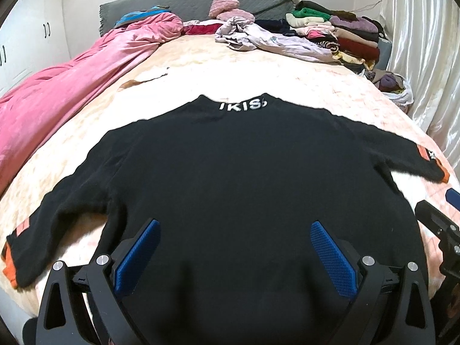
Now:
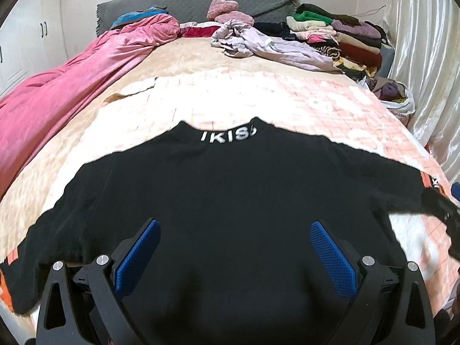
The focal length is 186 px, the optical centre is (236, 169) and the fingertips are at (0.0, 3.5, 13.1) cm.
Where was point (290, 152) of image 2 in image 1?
[297, 118]
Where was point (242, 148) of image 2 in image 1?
[255, 115]
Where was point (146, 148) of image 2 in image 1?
[172, 115]
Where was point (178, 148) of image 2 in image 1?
[200, 115]
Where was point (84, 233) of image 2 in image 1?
[111, 184]
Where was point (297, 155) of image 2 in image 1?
[303, 121]
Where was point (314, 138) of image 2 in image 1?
[317, 110]
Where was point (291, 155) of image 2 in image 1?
[298, 120]
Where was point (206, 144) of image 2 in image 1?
[224, 112]
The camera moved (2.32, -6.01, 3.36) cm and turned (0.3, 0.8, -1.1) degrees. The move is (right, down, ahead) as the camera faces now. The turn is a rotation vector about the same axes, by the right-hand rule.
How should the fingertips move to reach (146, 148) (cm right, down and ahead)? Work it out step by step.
Match in image 1: (172, 115)
Lens distortion: too large to triangulate
Estimated depth ≈ 26.1 cm
Right of the camera ≈ -13.8 cm
Down from the camera ≈ -3.3 cm
Offset = (right, down, depth) - fingertips = (-13.8, -3.3, 26.1) - (0.0, 3.5, 13.1) = (-13.8, -6.8, 13.0) cm
Between the fingers? no
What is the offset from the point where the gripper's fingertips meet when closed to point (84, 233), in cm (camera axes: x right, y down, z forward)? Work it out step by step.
Match in image 1: (111, 184)
Lens distortion: too large to triangulate
Estimated depth ≈ 15.1 cm
Right of the camera ≈ -17.6 cm
Down from the camera ≈ 7.4 cm
Offset = (right, down, depth) - fingertips = (-17.6, 7.4, 15.1) - (0.0, 3.5, 13.1) = (-17.6, 3.9, 2.0) cm
Between the fingers? no
